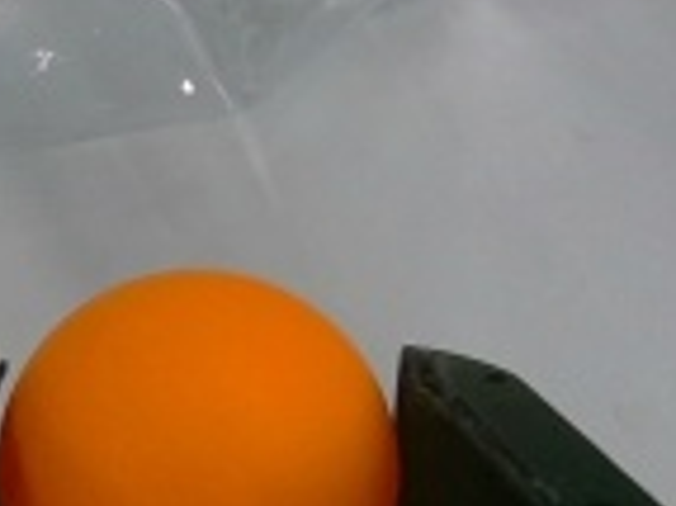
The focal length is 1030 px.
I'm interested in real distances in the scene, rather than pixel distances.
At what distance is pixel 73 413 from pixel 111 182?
0.376 ft

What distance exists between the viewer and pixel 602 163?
235mm

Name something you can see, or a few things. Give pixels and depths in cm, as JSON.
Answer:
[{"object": "orange ping-pong ball", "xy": [200, 465], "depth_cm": 7.5}]

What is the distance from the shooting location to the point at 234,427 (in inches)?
3.02

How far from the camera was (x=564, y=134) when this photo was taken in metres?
0.236

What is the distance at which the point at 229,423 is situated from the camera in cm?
7.7

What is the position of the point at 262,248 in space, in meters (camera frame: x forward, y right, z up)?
(0.193, -0.015, 0.001)

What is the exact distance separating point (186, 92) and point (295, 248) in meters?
0.038

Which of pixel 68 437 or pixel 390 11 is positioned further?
pixel 390 11

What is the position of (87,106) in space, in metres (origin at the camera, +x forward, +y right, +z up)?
(0.194, -0.048, 0.028)

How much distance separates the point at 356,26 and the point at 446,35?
2.1 cm

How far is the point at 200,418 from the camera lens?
0.076 metres

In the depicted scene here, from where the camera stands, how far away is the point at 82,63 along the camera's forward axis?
198 millimetres

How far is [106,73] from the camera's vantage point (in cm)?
19.9

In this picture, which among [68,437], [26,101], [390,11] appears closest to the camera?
[68,437]

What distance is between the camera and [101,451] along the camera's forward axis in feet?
0.249
